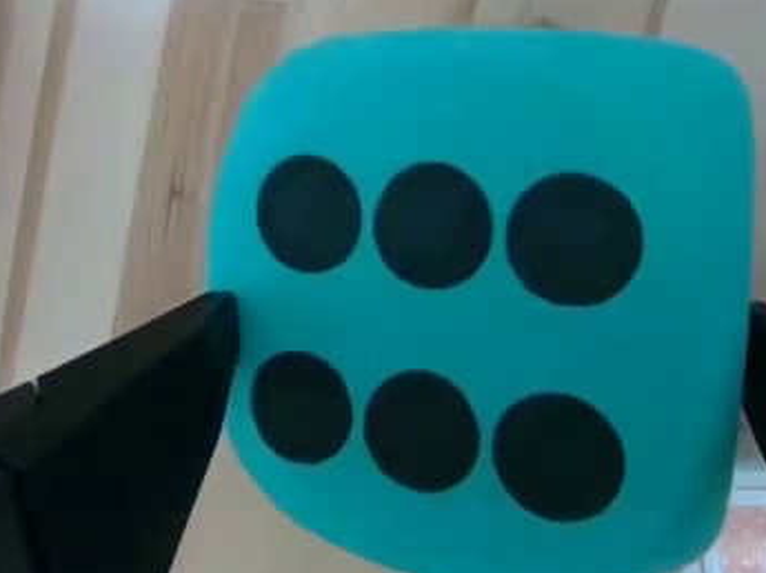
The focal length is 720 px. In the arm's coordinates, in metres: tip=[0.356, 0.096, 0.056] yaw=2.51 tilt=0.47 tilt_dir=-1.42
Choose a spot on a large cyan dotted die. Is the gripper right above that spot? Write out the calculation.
Large cyan dotted die: pixel (485, 220)
Going straight down, the gripper lands at: (486, 326)
Gap right in the image ≈ 0.002 m
Gap up in the image ≈ 0.016 m
Image right, in the arm's axes = (cos(yaw), sin(yaw)) = (cos(2.51), sin(2.51)) = (-0.807, 0.590)
Image up, in the arm's axes = (-sin(yaw), cos(yaw)) = (-0.590, -0.807)
Move = gap right × image right + gap up × image up = 0.002 × (-0.807, 0.590) + 0.016 × (-0.590, -0.807) = (-0.011, -0.012) m
New position = tip + move = (0.356, 0.096) + (-0.011, -0.012) = (0.345, 0.084) m
Length of the move = √((-0.011)² + (-0.012)²) = 0.016 m
Lined up (within 0.02 m)? 0.016 < 0.02, so yes
